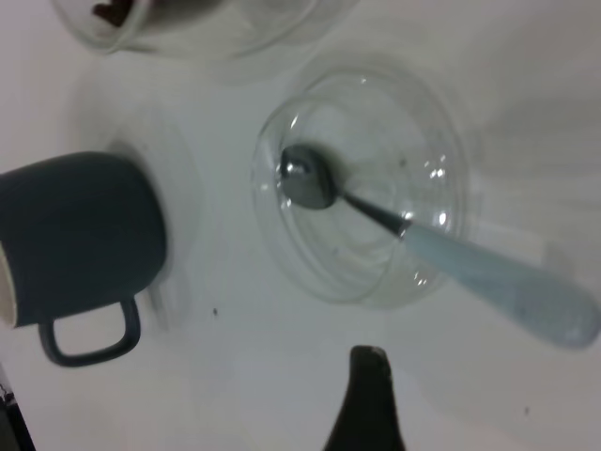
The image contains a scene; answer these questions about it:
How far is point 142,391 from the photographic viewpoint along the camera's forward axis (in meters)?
0.440

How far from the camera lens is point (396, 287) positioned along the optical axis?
0.210 m

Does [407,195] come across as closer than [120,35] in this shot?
No

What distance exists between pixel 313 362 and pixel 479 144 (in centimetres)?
13.4

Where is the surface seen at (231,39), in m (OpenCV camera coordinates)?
(-0.027, -0.080, 0.242)

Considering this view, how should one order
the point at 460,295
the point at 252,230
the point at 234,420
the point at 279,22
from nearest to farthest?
1. the point at 460,295
2. the point at 279,22
3. the point at 252,230
4. the point at 234,420

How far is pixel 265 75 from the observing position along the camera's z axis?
0.232 meters

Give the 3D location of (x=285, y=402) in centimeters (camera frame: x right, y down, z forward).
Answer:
(-0.5, 8.7, 28.8)

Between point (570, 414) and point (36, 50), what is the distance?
40.0 cm

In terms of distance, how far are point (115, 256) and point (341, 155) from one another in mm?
162

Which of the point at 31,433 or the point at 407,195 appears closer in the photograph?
the point at 407,195

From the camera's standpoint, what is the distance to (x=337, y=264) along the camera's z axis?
23.0 cm

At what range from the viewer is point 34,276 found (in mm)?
289

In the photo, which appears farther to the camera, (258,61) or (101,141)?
(101,141)

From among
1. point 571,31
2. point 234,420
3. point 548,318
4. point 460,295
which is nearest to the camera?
point 571,31

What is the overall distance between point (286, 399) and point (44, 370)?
0.474 m

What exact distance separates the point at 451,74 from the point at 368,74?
0.032 metres

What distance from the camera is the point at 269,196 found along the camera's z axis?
9.88 inches

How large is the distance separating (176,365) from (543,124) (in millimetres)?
292

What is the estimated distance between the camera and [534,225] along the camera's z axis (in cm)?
16.3

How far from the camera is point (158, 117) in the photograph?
30.6cm

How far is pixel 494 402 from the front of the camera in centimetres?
19.0

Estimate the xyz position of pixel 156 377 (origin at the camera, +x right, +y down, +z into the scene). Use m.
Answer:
(-0.099, 0.105, 0.410)
